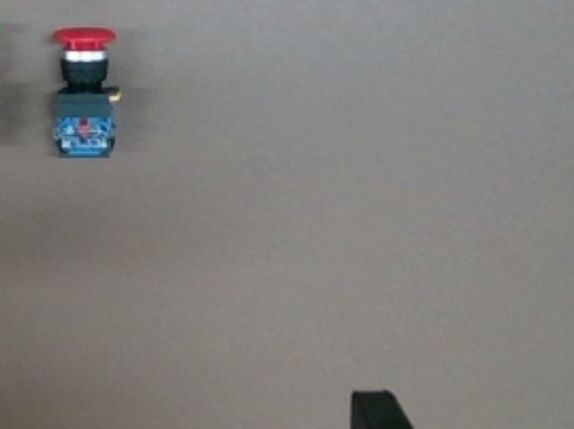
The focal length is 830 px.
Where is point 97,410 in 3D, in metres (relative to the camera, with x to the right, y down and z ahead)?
(-0.129, 0.132, 0.563)

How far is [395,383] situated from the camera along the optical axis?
590 millimetres

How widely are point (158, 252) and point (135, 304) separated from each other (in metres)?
0.038

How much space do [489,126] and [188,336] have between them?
239 millimetres

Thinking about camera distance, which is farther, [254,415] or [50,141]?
[254,415]

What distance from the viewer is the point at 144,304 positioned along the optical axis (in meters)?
0.550

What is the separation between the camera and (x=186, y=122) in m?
0.524

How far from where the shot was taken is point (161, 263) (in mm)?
545

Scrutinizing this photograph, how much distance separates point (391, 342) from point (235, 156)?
0.165 m

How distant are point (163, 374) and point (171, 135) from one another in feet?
0.531

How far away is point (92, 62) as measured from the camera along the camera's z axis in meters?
0.480

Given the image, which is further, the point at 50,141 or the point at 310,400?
the point at 310,400

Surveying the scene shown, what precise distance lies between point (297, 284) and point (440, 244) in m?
0.097

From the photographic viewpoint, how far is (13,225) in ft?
1.716

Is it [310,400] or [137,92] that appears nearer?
[137,92]

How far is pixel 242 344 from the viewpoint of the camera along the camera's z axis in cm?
56.7

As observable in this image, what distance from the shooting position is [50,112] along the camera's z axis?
0.509 m

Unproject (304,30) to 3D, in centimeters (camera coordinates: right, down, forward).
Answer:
(1.0, -11.6, 52.0)

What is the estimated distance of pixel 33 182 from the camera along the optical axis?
0.518 metres

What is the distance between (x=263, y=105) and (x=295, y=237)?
9.0cm

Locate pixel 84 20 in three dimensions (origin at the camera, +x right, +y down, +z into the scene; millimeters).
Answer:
(-127, -121, 498)
